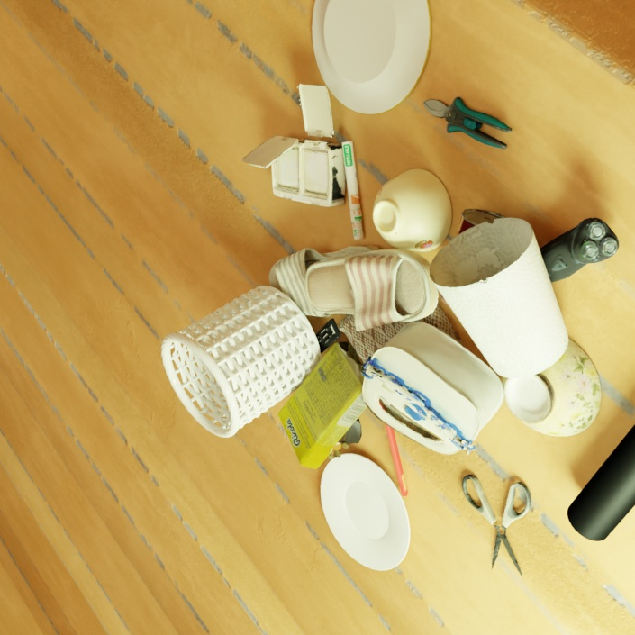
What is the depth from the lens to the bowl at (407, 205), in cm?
115.4
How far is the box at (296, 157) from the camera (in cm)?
125.8
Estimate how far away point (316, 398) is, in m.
1.304
